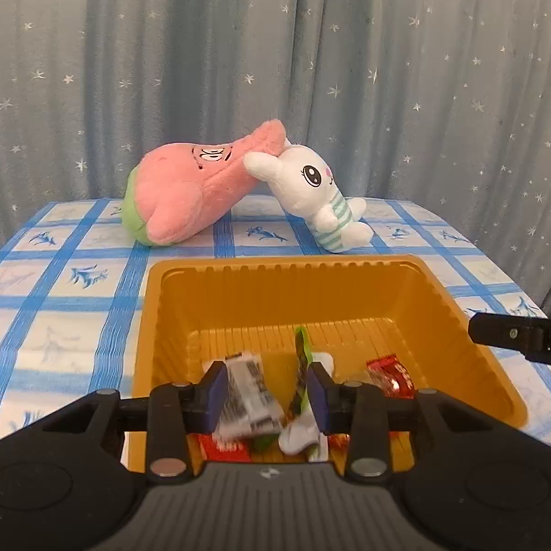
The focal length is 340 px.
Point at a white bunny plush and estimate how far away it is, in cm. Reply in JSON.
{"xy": [320, 197], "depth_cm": 40.7}
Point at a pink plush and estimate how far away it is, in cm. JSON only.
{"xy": [191, 197], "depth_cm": 38.4}
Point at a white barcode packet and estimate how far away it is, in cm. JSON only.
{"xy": [248, 400], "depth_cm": 21.9}
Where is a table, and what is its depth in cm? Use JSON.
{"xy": [48, 316], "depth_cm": 31.3}
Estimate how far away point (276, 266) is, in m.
0.306
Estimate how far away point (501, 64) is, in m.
0.529
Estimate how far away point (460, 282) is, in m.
0.432
